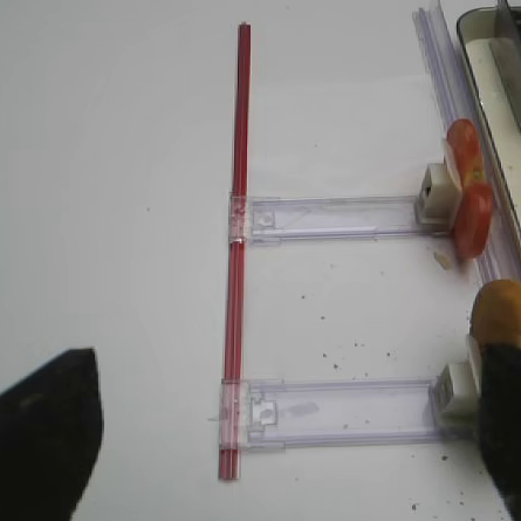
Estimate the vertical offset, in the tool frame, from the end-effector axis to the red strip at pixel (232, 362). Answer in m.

Move the gripper 0.10 m down.

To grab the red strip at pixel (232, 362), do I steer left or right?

My answer: left.

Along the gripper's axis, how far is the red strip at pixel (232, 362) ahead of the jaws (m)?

Around 0.17 m to go.

